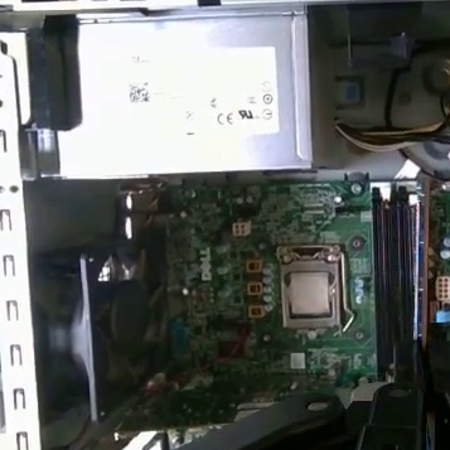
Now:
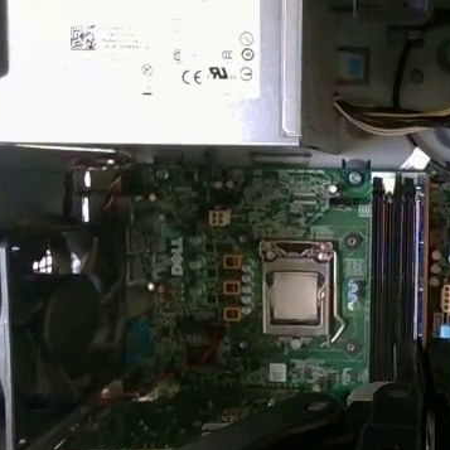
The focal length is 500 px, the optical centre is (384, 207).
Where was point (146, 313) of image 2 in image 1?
[182, 314]
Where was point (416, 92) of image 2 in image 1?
[405, 112]
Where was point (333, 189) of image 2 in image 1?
[338, 200]
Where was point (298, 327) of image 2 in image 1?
[313, 320]
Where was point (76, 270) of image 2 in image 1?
[128, 277]
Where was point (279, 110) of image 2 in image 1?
[294, 141]
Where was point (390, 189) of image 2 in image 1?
[386, 197]
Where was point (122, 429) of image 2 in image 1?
[169, 412]
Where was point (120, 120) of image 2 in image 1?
[170, 155]
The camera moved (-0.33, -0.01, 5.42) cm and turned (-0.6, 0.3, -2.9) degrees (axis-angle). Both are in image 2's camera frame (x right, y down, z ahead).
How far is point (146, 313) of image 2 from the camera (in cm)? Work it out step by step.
Match in image 1: (182, 314)
Lens distortion: small
Corrected for the turn = (182, 314) rotated by (0.6, -0.3, 2.9) degrees = (174, 298)
Parallax in x = 174 - 146 = 28 px
Pixels from centre = 174 - 384 = -210 px
Depth = (focal length * move right - pixels from centre * move ahead) / parallax = (500 * (-0.33) - (-210) * 5.42) / 28 = (-165 - (-1138.2)) / 28 = 973.2 / 28 = 34.8 cm
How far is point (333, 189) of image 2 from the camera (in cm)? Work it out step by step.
Match in image 1: (338, 200)
Lens distortion: small
Corrected for the turn = (338, 200) rotated by (0.6, -0.3, 2.9) degrees = (336, 192)
Parallax in x = 336 - 333 = 3 px, too small to triangulate
Depth by eye: about 34.0 cm
